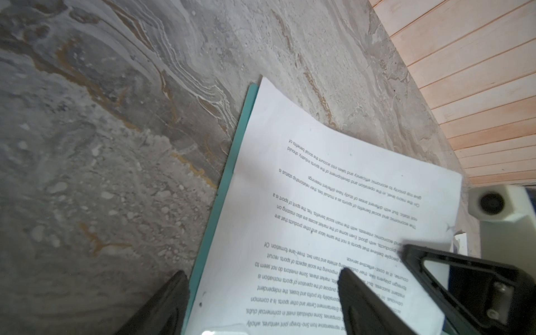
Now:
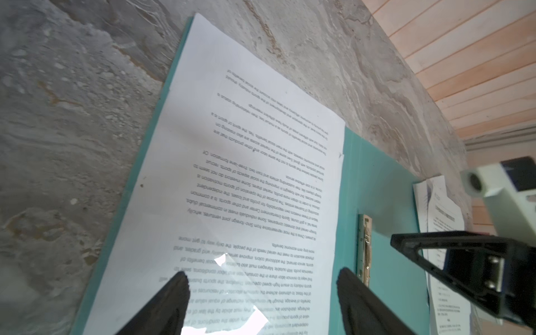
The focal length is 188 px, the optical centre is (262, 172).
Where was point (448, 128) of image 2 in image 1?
[465, 178]
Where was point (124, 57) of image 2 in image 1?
[183, 166]
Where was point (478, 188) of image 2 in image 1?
moved
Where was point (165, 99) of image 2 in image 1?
[225, 212]
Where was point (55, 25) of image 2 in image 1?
[106, 139]
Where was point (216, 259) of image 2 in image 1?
out of view
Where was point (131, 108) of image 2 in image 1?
[187, 234]
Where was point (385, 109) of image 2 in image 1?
hidden
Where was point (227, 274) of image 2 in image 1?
out of view
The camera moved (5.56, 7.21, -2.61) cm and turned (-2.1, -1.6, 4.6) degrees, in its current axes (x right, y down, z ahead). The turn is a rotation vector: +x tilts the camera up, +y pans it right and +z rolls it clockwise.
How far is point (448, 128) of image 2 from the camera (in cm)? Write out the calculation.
In image 1: (465, 178)
Lens distortion: small
Corrected for the turn = (465, 178) rotated by (2.1, 1.6, -4.6) degrees = (477, 154)
Disparity in x = 477 − 448 = 29 px
Pixels from centre = 477 − 262 = 215 px
Depth = (focal length × move right − pixels from centre × move ahead) / disparity = (188 × 5.56 − 215 × (-2.61)) / 29 = (1045.28 − (-561.15)) / 29 = 1606.43 / 29 = 55.4 cm
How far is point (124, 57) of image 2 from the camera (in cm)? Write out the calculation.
In image 1: (183, 166)
Lens distortion: small, but non-square pixels can throw off triangulation
Estimated depth ≈ 13.2 cm
